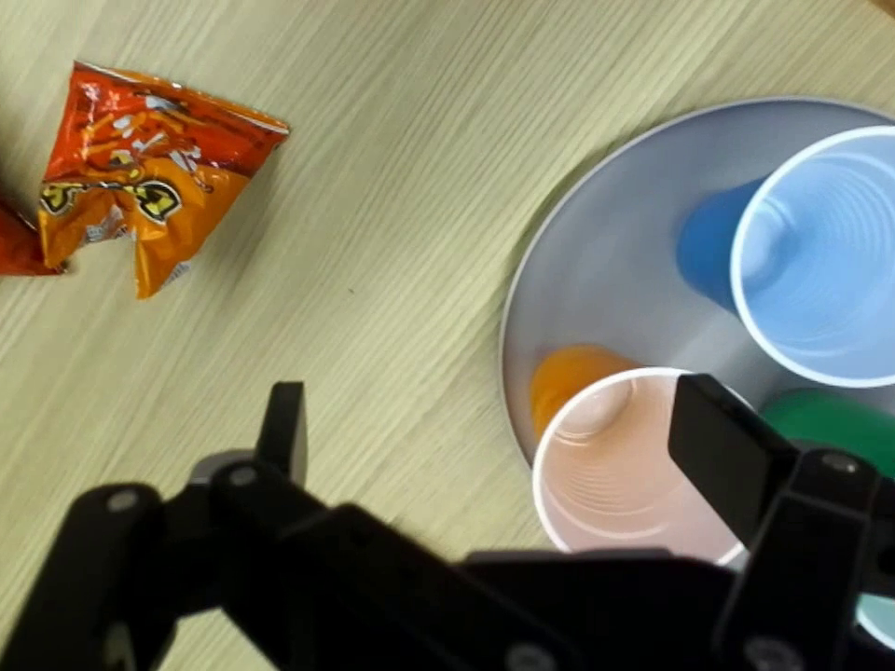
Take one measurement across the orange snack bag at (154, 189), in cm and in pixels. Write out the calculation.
Real size ≈ 9.6 cm
Edges: (50, 154), (225, 214)
Size in pixels = √((225 − 50)² + (214 − 154)²) = 185 px
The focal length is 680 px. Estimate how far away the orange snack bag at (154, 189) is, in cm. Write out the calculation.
Depth = focal length × real size / size in pixels = 680 × 9.6 / 185 = 35.3 cm
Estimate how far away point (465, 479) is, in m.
0.412
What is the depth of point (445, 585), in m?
0.082
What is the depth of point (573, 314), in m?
0.380
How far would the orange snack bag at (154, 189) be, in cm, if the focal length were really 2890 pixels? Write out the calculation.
Depth = focal length × real size / size in pixels = 2890 × 9.6 / 185 = 150.0 cm
